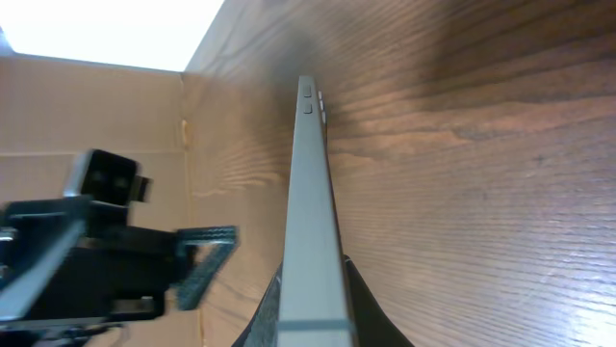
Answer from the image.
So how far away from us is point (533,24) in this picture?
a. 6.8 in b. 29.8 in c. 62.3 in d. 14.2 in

a

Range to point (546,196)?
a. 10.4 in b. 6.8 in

b

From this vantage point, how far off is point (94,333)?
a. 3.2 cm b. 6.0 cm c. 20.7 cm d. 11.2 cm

c

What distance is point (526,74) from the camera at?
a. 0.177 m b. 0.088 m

a

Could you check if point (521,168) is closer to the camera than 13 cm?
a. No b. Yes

a

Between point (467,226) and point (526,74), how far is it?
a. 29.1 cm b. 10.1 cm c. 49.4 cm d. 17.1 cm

b

